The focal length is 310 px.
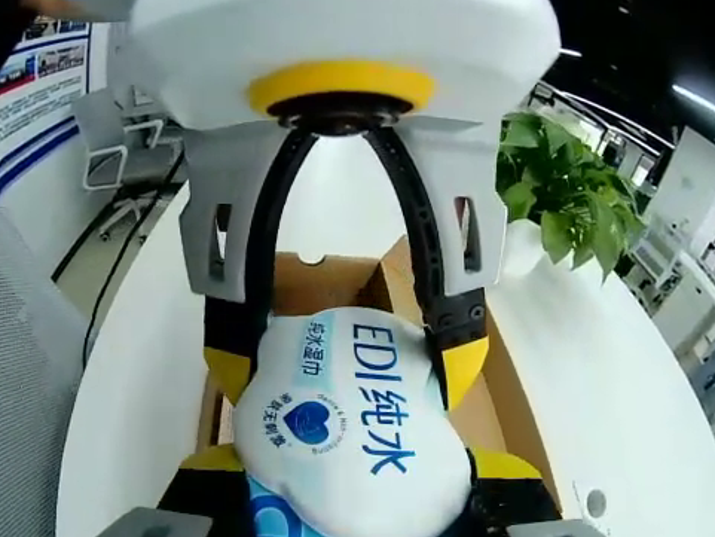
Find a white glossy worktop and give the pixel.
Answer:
[642, 409]

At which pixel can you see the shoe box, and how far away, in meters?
[519, 397], 0.288 meters

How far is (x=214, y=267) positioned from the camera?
0.102 meters

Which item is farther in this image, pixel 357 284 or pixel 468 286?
pixel 357 284

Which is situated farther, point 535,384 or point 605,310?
point 605,310

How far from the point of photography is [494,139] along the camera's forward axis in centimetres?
8.2

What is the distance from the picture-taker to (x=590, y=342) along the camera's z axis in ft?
1.490

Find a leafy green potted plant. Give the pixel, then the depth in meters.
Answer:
[568,194], 0.407 meters

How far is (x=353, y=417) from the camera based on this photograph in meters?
0.089

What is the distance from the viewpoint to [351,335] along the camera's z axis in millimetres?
125

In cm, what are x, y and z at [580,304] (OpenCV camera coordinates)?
(47.9, 6.4, 54.9)

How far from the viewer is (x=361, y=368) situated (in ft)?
0.357

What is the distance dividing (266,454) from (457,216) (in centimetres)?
9.2

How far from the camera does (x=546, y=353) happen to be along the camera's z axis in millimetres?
411

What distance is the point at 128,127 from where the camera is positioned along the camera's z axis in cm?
151.9

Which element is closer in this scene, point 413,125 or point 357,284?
point 413,125

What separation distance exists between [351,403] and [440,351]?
0.136 feet

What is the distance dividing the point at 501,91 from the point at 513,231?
1.684ft

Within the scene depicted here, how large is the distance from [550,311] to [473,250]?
1.688 ft

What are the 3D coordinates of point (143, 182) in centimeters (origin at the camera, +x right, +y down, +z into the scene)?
(-120.8, -52.4, 143.6)
